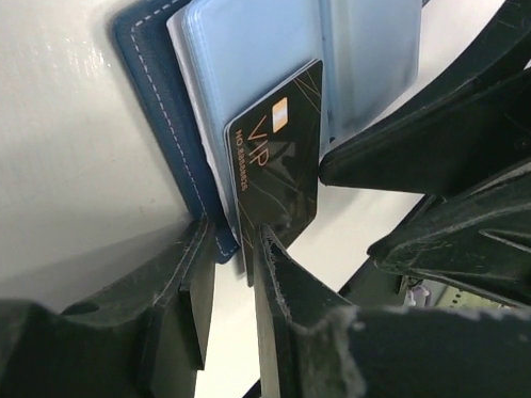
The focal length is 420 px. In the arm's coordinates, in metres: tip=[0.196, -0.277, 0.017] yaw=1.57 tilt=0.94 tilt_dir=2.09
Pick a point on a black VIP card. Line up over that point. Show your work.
Black VIP card: pixel (273, 140)
Going straight down, the gripper lands at: (212, 217)
Offset right in the picture ≈ 0.026 m
Offset up in the picture ≈ 0.025 m
Picture right, in the arm's axes = (cos(yaw), sin(yaw)) = (cos(1.57), sin(1.57)) = (0.001, 1.000)
Picture up, in the arm's axes = (-sin(yaw), cos(yaw)) = (-1.000, 0.001)
Move = offset right × picture right + offset up × picture up = 0.026 × (0.001, 1.000) + 0.025 × (-1.000, 0.001) = (-0.025, 0.026) m
Target = tip + move = (0.196, -0.277) + (-0.025, 0.026) = (0.171, -0.251) m
Length of the move = √((-0.025)² + 0.026²) = 0.036 m
Lined up to begin with (within 0.02 m)? 0.036 ≥ 0.02, so no
